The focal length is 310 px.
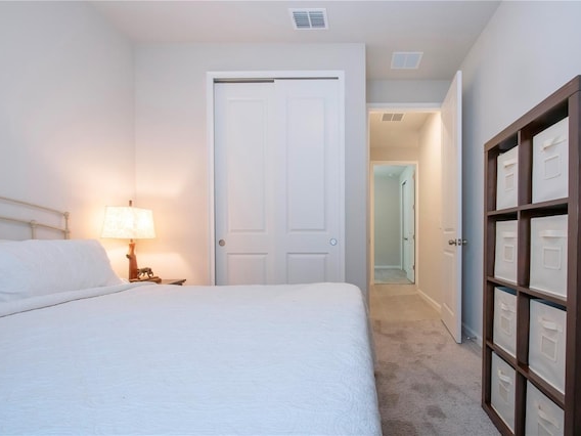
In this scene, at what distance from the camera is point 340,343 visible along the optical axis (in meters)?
0.89

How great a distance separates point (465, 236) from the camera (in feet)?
9.47

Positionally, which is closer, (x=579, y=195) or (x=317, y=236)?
(x=579, y=195)

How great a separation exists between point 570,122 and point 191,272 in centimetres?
281

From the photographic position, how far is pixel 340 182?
2.82 m

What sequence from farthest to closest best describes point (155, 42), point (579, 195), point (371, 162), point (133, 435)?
point (371, 162), point (155, 42), point (579, 195), point (133, 435)

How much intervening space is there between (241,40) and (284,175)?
1.30 meters

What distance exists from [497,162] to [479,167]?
1224 millimetres

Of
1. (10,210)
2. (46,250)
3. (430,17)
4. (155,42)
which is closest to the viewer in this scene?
(46,250)

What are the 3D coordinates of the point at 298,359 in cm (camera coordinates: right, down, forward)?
(2, 36, 77)

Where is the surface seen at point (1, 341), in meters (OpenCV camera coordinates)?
(-0.85, 0.36, 0.94)

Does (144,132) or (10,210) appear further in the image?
(144,132)

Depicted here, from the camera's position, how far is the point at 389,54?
2.95 metres

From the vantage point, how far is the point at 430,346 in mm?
2560

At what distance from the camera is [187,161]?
9.64 feet

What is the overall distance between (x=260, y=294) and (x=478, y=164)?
2218mm

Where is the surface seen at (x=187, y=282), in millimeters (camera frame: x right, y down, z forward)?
(-966, 614, 2941)

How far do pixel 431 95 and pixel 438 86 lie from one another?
13cm

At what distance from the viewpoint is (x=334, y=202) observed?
112 inches

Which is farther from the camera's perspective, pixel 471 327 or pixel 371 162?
pixel 371 162

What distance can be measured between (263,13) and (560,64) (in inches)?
80.3

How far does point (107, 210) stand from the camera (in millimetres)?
2377

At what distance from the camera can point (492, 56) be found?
2.41 meters
